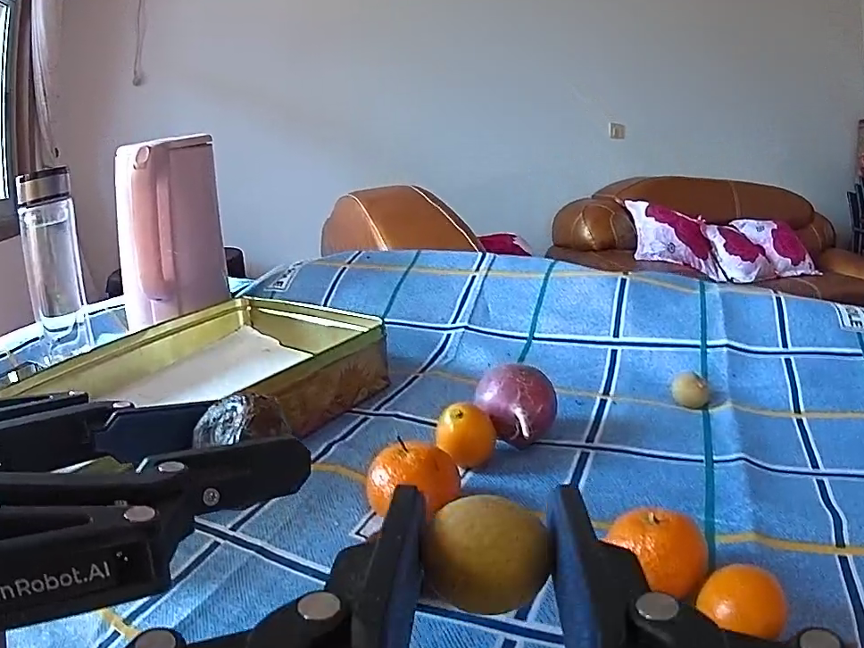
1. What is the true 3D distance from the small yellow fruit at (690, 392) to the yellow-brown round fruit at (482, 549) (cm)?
It comes to 32.9 centimetres.
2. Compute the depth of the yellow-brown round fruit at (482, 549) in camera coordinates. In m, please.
0.102 metres or so.
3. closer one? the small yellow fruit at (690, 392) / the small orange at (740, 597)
The small orange, by the look of it.
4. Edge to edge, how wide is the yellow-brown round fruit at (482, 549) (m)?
That'd be about 0.026 metres.
